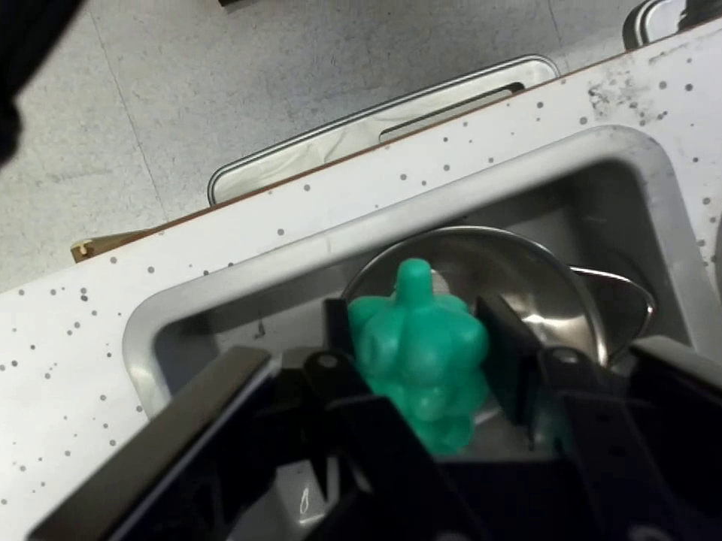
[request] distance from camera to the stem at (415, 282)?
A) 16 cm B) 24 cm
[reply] A
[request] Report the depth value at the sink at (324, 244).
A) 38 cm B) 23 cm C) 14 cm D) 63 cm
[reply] B
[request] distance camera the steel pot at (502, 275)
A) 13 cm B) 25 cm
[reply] B
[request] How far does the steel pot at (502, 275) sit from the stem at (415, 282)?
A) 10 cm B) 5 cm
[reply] A
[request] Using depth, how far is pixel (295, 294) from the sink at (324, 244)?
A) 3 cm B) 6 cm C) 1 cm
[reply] B
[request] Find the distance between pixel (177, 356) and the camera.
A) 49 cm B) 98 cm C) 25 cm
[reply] C
